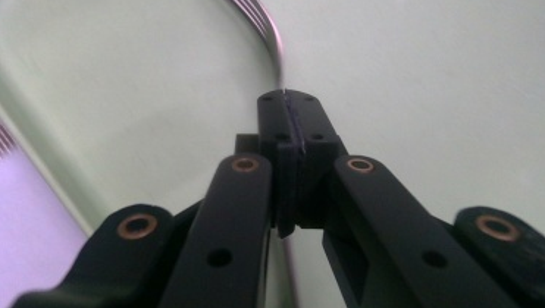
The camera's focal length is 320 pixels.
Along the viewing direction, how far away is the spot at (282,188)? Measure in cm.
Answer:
8.7 centimeters.
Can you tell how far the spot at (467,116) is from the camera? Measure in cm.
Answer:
15.8 centimeters.
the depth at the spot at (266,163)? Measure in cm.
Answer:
8.2 centimeters.
